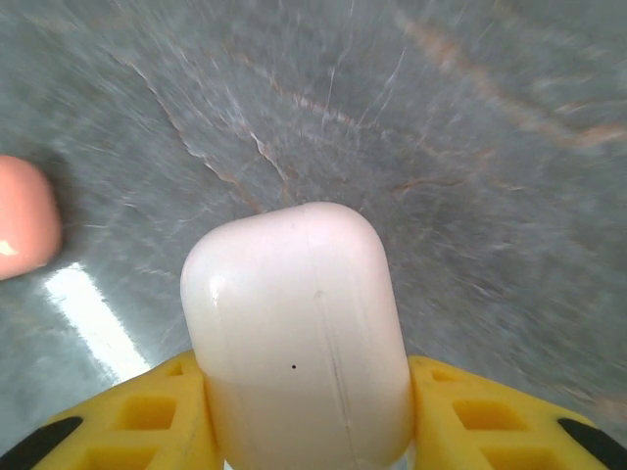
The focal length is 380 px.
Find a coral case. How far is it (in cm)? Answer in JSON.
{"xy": [24, 230], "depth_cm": 13.6}
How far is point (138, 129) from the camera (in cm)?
15.5
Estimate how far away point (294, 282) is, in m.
0.07
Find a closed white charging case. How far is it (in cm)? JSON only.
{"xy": [299, 334], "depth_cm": 7.3}
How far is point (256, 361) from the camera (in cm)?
7.3
